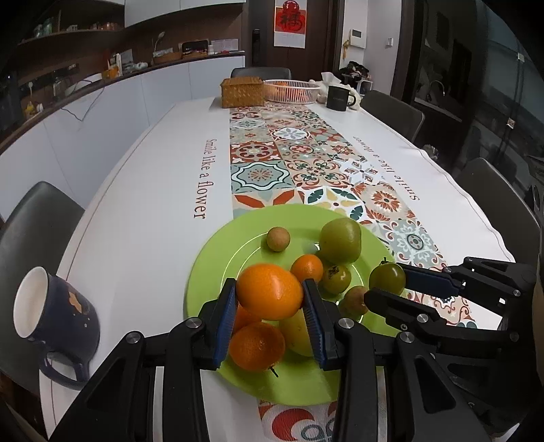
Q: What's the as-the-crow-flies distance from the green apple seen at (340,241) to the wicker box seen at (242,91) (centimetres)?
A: I'd say 69.9 cm.
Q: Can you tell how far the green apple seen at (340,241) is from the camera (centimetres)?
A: 19.6 cm or so.
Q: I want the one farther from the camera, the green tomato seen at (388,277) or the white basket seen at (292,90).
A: The white basket.
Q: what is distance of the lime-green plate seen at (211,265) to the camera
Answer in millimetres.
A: Depth: 206 mm.
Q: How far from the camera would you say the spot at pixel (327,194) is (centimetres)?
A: It's roughly 31.9 cm from the lens.
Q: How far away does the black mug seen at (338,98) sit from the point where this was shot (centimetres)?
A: I'd estimate 67.1 cm.
